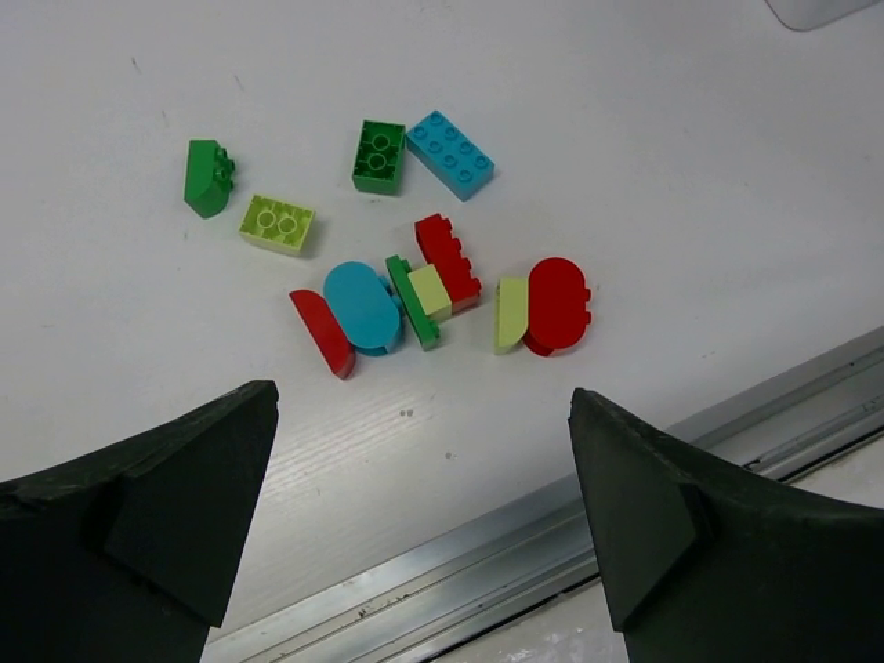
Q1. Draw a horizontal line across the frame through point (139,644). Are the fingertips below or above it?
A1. Above.

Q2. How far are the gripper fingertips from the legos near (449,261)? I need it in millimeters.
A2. 227 mm.

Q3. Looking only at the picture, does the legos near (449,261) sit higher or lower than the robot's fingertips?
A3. Higher.

